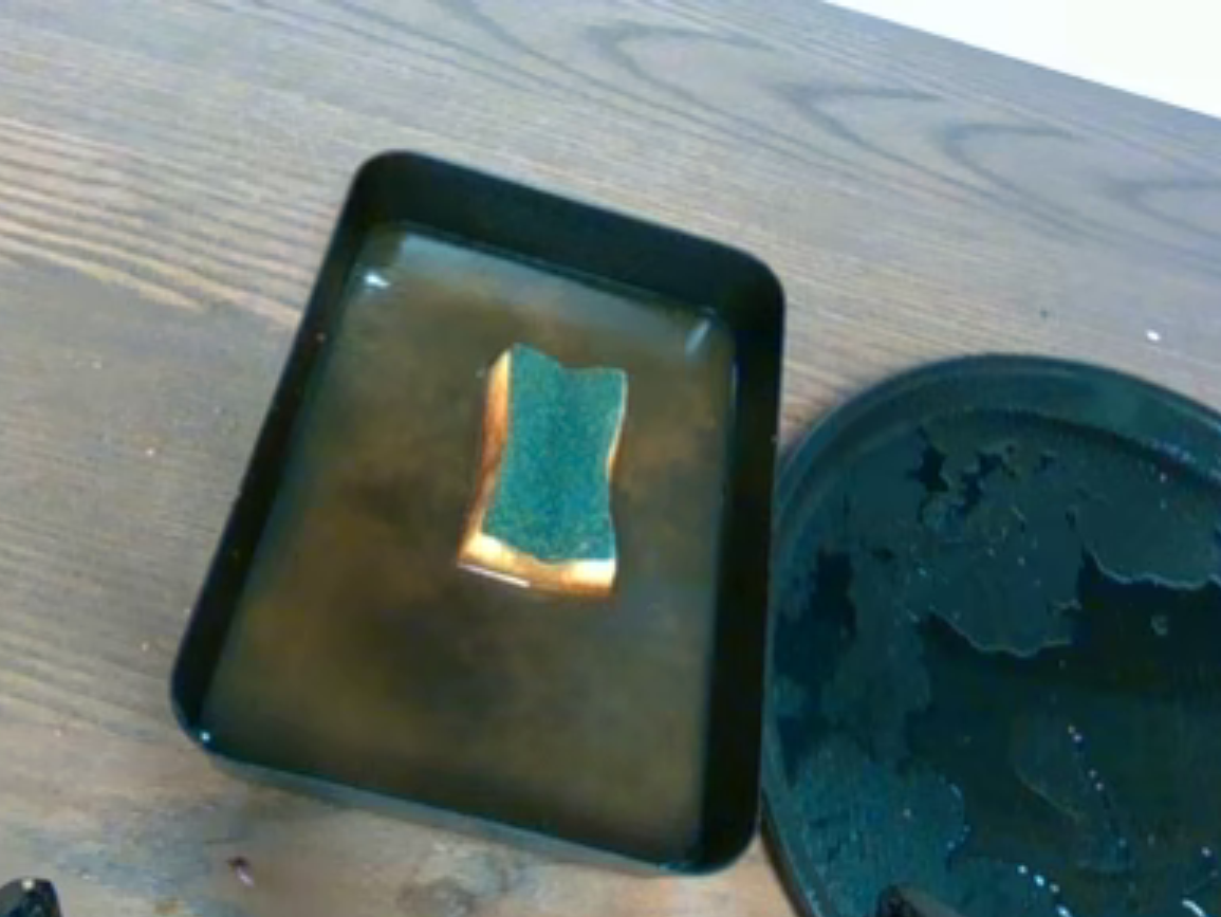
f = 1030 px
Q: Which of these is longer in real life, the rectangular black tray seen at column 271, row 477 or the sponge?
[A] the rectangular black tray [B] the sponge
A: [A] the rectangular black tray
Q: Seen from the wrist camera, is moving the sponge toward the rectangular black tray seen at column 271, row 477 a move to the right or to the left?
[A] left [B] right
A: [A] left
